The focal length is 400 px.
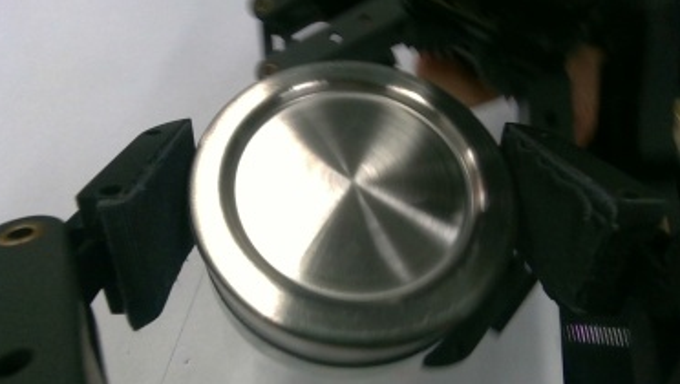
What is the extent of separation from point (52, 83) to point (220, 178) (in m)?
0.264

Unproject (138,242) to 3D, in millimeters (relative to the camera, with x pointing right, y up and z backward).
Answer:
(-37, -9, -71)

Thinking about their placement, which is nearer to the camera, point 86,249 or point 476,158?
point 86,249

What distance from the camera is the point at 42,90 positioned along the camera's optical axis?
0.262m

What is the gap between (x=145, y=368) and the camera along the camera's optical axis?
19.2 cm

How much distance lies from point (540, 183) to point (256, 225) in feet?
0.198

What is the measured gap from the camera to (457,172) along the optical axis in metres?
0.091

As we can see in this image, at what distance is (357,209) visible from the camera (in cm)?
8.5

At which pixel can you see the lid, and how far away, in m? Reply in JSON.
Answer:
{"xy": [351, 205], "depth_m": 0.085}

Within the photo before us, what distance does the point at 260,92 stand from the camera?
0.094 m

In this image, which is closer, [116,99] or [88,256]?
[88,256]

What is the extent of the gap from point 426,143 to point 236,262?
5.0 cm

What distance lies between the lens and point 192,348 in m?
0.199

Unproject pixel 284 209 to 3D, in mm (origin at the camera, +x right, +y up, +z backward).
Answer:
(-12, -4, -83)

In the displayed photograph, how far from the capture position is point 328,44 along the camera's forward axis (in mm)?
127

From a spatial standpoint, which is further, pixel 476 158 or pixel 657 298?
pixel 476 158

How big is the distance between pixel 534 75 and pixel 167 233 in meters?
0.113

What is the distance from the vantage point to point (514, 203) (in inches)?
3.54
